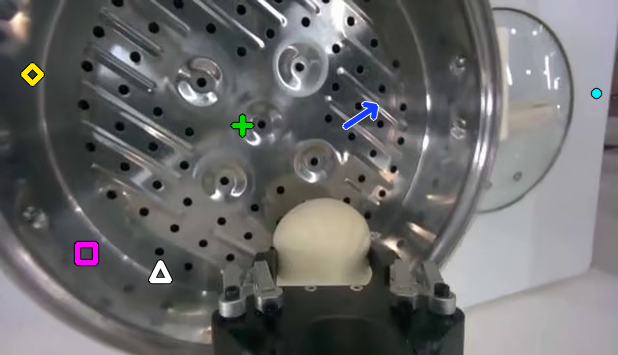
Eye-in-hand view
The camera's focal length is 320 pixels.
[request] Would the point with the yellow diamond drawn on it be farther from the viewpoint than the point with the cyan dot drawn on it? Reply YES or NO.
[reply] NO.
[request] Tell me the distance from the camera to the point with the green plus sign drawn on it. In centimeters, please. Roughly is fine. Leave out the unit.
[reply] 24
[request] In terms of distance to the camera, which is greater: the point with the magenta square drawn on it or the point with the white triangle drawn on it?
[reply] point with the white triangle drawn on it
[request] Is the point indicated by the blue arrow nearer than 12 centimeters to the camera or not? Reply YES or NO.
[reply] NO.
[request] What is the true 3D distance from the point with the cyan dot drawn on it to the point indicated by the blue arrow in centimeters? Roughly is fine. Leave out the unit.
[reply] 47
